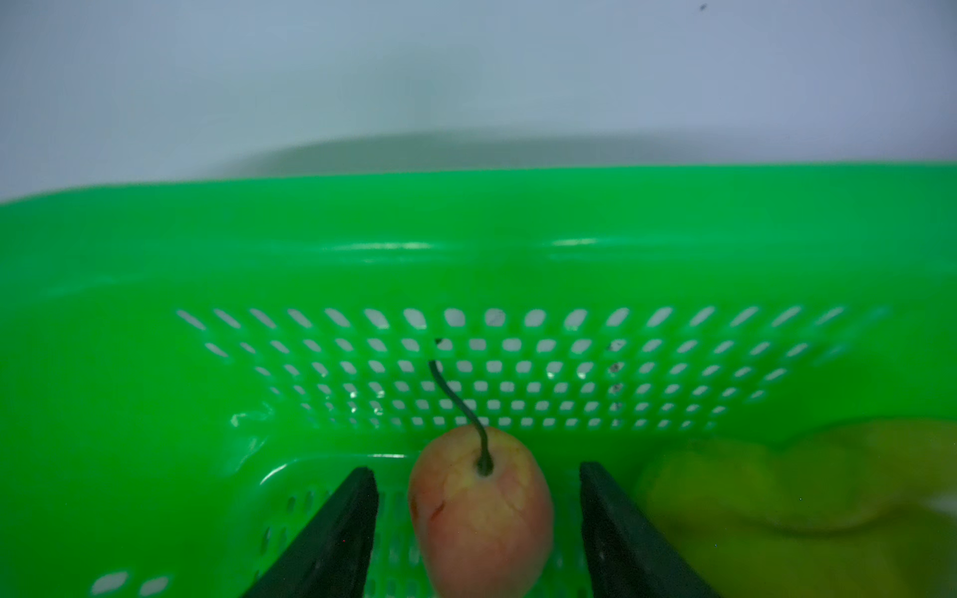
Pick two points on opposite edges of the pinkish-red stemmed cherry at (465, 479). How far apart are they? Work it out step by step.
Physical span ≈ 3.9 cm
Opposite edges: (409, 479), (545, 479)
Span in pixels = 545 − 409 = 136 px
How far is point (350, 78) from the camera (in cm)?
11.0
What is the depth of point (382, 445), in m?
0.117
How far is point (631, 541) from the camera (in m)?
0.066
